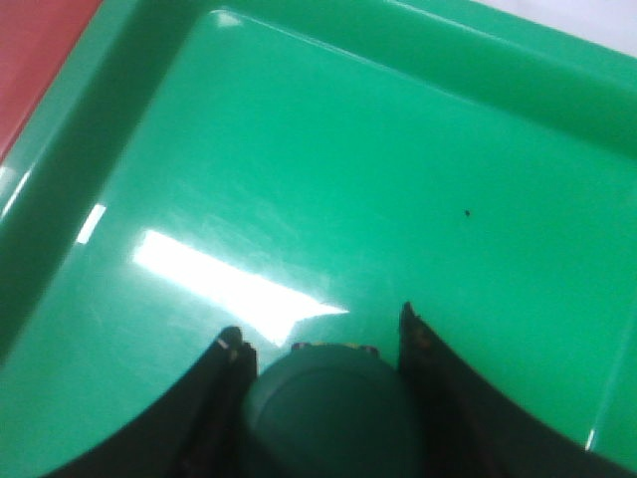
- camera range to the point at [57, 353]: 196 mm.
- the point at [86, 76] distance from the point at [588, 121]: 202 mm.
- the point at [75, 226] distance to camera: 205 mm.
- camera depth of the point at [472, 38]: 192 mm.
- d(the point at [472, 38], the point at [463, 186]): 58 mm.
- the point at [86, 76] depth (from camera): 196 mm.
